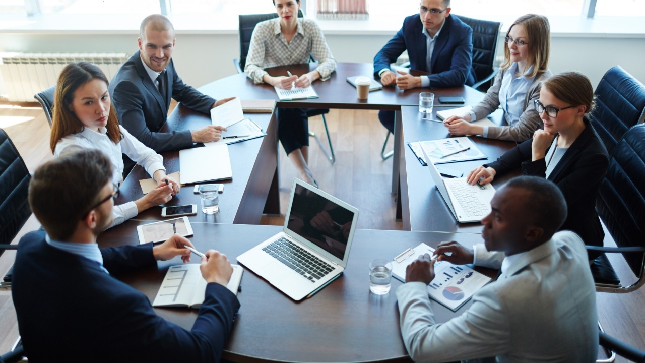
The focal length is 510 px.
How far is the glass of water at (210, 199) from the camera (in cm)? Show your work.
Edge pixels: (209, 184), (210, 214)
Real span across the view ≈ 11.8 cm
Span in the image = √((210 − 209)² + (214 − 184)²) = 30 px
Depth = focal length × real span / span in the image = 510 × 11.8 / 30 = 200.6 cm
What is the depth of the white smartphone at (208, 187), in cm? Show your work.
Edge pixels: (193, 189), (223, 188)
Real span across the view ≈ 12.7 cm
Span in the image = √((223 − 193)² + (189 − 188)²) = 30 px
Depth = focal length × real span / span in the image = 510 × 12.7 / 30 = 215.9 cm
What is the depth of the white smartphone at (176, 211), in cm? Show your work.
Edge pixels: (161, 212), (197, 209)
Real span across the view ≈ 14.1 cm
Span in the image = √((197 − 161)² + (212 − 209)²) = 36 px
Depth = focal length × real span / span in the image = 510 × 14.1 / 36 = 199.8 cm
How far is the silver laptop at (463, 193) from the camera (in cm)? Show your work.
Edge pixels: (423, 154), (495, 190)
Real span across the view ≈ 32.8 cm
Span in the image = √((495 − 423)² + (190 − 154)²) = 80 px
Depth = focal length × real span / span in the image = 510 × 32.8 / 80 = 209.1 cm
